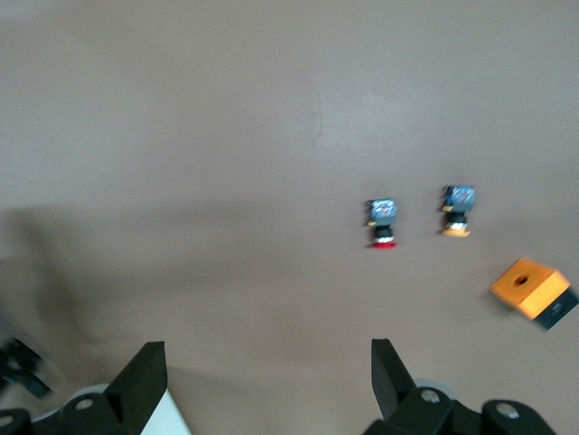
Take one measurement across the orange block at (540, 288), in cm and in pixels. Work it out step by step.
Real span ≈ 8.1 cm
Endpoints: (518, 311), (558, 271)
Span in pixels = √((558 - 518)² + (311 - 271)²) = 57 px
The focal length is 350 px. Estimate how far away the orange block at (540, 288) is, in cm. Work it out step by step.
Distance from the camera = focal length × real span / span in pixels = 350 × 8.1 / 57 = 49.7 cm
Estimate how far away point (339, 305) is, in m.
0.587
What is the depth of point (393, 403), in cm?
11.8
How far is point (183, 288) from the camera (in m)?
0.571
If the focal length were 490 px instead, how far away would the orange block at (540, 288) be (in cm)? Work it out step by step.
Distance from the camera = focal length × real span / span in pixels = 490 × 8.1 / 57 = 69.6 cm
